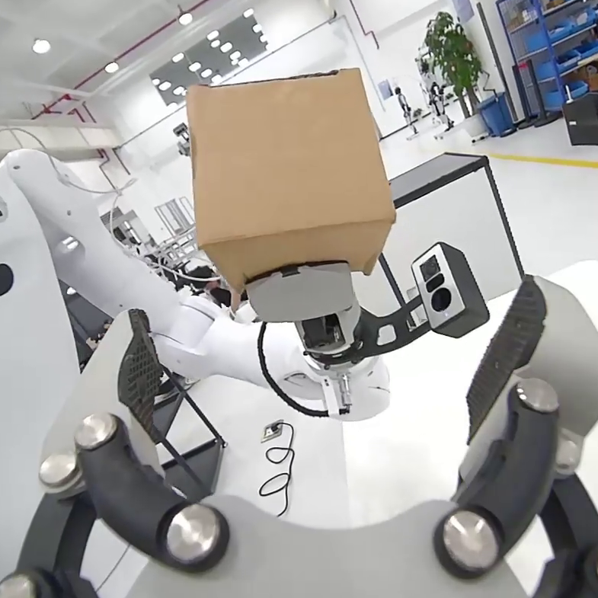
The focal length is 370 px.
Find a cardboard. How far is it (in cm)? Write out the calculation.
Position in the image: (288, 171)
Edges: (194, 190), (384, 170)
Size in the image = √((384 − 194)² + (190 − 170)²) = 191 px
True size ≈ 7.8 cm
Distance from the camera = focal length × true size ÷ size in the image = 370 × 7.8 ÷ 191 = 15.1 cm
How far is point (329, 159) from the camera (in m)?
0.153
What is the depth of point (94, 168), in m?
5.467
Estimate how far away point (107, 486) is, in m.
0.066
